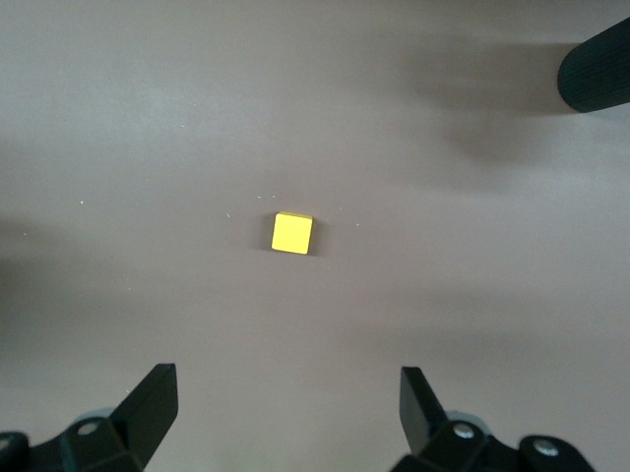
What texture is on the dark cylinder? Fine ridges
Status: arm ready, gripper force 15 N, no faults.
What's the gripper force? 15 N
How much distance separates the camera from the block at (292,233)? I'd estimate 519 mm.
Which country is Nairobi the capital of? Nairobi is the capital of Kenya.
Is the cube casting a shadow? Yes, it is
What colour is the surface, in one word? Grey
